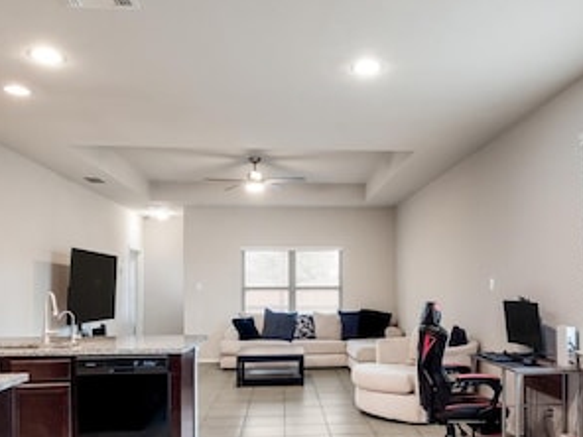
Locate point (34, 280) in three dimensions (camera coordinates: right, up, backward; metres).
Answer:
(-2.66, -0.69, -5.73)

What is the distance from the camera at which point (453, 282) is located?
240 inches

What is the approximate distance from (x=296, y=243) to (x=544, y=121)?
560 centimetres

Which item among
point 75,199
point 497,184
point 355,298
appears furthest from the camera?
point 355,298

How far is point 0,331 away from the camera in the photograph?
5.03 meters

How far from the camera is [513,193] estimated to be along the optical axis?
179 inches

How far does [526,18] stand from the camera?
9.16 feet

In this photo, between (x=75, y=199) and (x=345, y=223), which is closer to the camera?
(x=75, y=199)

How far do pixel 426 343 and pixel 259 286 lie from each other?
18.6 ft

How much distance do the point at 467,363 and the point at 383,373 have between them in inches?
33.4

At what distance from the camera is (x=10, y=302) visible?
5.25 metres

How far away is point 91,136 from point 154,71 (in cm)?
173

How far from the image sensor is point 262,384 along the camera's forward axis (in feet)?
23.2

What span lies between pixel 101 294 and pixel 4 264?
4.05ft

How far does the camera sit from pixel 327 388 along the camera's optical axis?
671 centimetres

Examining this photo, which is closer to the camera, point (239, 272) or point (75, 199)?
point (75, 199)

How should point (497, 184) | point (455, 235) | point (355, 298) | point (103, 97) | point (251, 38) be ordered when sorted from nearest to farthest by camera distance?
point (251, 38) < point (103, 97) < point (497, 184) < point (455, 235) < point (355, 298)

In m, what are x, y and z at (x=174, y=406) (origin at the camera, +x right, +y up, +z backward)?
(-0.80, -1.31, -3.57)

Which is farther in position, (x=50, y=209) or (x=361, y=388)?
(x=50, y=209)

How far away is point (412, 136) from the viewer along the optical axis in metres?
4.97

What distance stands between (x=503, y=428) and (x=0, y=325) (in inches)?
177

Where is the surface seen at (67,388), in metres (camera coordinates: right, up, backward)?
(-1.51, -1.18, -3.61)

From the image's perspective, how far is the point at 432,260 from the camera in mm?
6979
